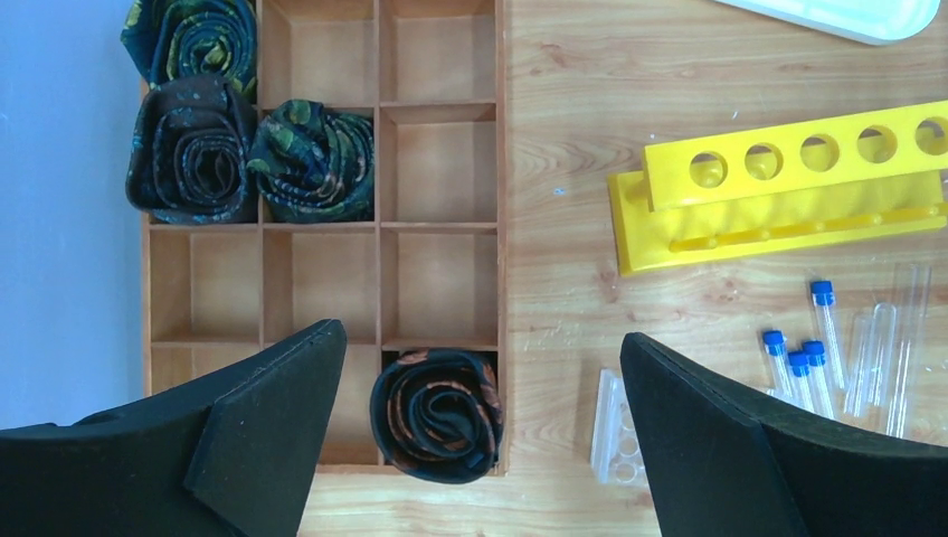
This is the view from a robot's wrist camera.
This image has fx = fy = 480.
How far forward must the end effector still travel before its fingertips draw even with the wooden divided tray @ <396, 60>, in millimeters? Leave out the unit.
285
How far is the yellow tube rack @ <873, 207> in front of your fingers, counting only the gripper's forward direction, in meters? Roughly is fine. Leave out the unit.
0.18
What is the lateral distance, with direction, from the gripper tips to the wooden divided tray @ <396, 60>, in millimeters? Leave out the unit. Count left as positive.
72
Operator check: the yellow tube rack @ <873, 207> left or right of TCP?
right
